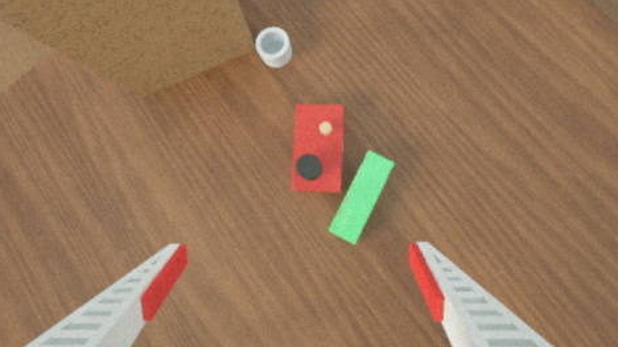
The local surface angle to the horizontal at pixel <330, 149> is 0°.
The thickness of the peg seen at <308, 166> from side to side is 21 mm.
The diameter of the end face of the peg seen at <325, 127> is 10 mm.
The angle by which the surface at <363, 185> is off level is 0°.
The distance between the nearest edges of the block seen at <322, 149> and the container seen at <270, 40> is 49 mm.
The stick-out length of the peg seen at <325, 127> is 9 mm.
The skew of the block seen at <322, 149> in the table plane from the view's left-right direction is 87°.
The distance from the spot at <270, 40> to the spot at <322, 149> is 125 mm.
